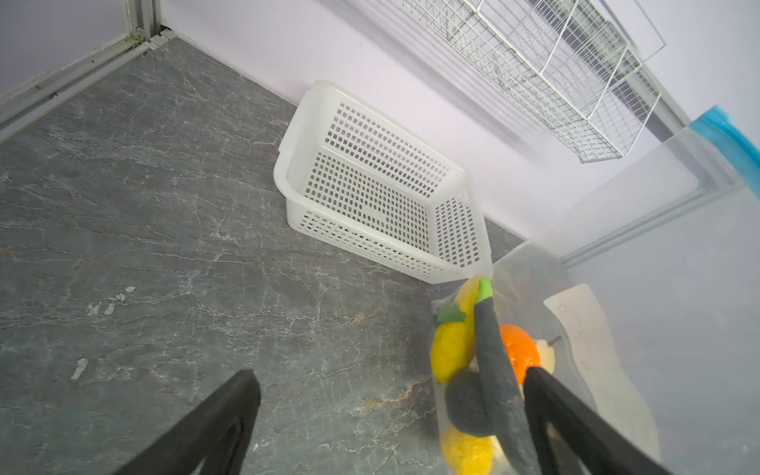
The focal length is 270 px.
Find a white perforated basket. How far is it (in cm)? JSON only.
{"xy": [378, 196], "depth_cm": 52.5}
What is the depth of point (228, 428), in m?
0.080
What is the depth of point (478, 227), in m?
0.478
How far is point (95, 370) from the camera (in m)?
0.228
